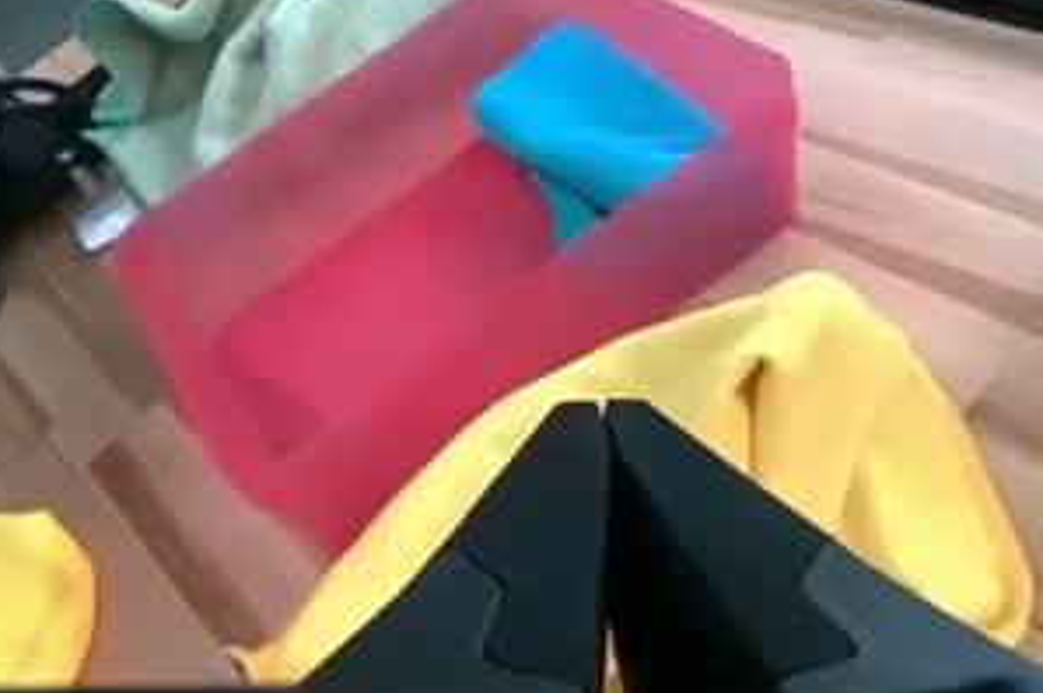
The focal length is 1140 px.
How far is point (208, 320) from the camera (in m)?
0.543
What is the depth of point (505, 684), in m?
0.058
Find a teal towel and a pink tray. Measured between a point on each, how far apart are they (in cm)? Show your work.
Teal towel: pixel (579, 113), depth ≈ 49.4 cm
Pink tray: pixel (355, 285), depth ≈ 53.3 cm
Gap across the image ≈ 12.7 cm
Depth gap = 53.3 - 49.4 = 3.9 cm
Distance = √(gap across the image² + depth gap²) = √(12.7² + 3.9²) = 13.3 cm
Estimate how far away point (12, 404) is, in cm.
56.3
